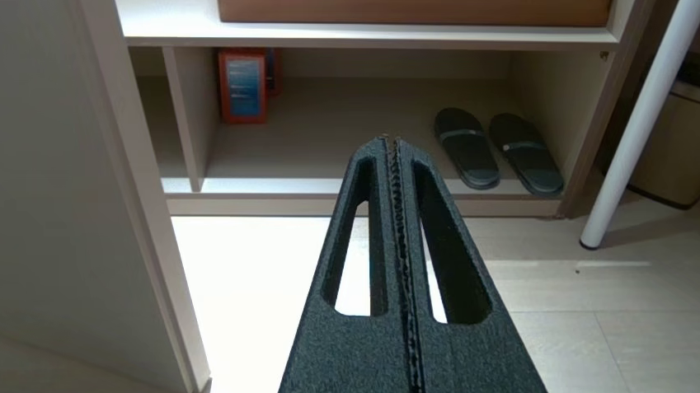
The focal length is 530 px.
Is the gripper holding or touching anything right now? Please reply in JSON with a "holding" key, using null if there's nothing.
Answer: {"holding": null}
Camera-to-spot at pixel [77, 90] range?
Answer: 19.6 inches
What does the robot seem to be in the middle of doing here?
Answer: Possibly approaching a low shelf
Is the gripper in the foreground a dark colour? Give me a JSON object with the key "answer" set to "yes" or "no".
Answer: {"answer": "yes"}
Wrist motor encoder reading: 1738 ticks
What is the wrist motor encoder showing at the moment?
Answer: 1738 ticks
